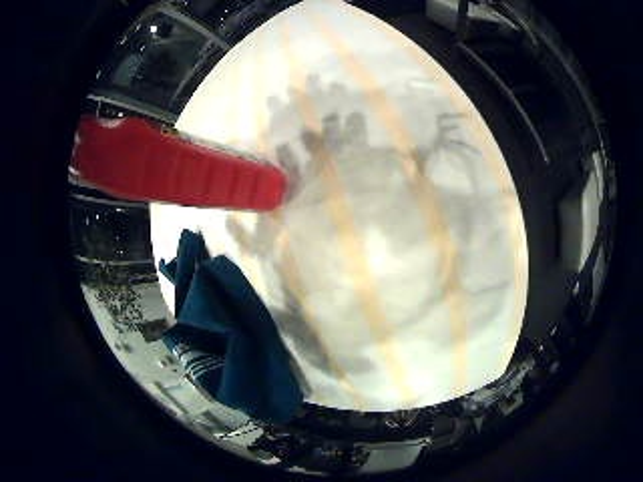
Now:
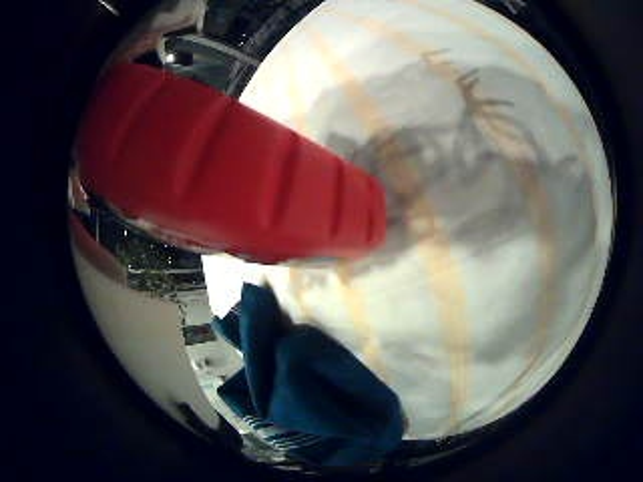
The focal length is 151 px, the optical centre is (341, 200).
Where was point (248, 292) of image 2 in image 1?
[185, 234]
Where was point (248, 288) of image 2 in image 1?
[185, 232]
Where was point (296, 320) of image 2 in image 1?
[213, 255]
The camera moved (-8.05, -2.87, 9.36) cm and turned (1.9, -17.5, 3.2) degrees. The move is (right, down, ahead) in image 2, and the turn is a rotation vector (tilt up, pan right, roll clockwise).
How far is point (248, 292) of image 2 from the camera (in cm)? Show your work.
Same point in image 1: (185, 234)
Lens distortion: too large to triangulate
Estimated depth ≈ 13.8 cm
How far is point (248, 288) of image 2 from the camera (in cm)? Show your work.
Same point in image 1: (185, 232)
Lens distortion: too large to triangulate
Estimated depth ≈ 14.2 cm
